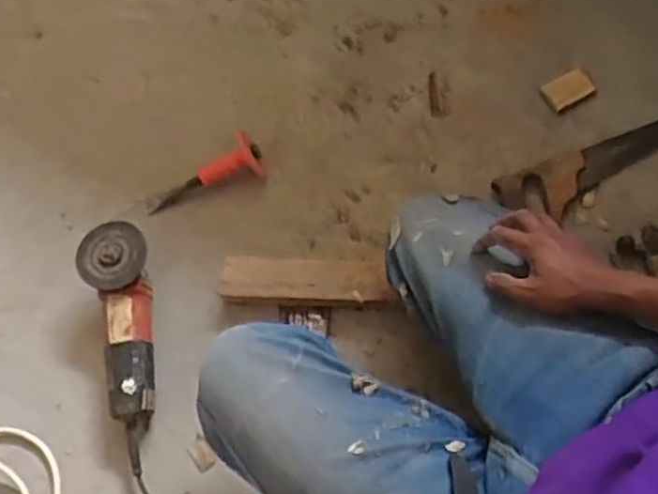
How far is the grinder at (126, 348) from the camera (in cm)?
96.3
